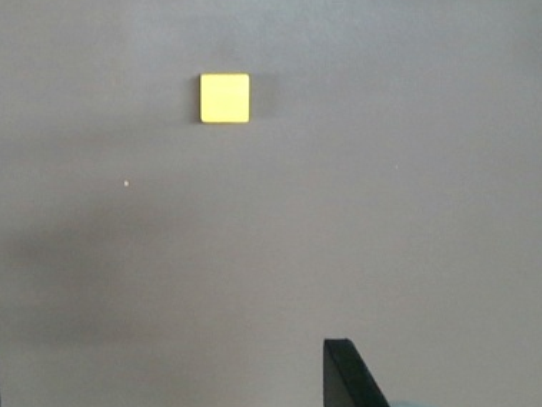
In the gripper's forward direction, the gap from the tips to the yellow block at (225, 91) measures 16.6 in.
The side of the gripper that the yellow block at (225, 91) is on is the right.
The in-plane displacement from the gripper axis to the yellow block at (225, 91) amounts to 1.7 in right and 2.8 in up.
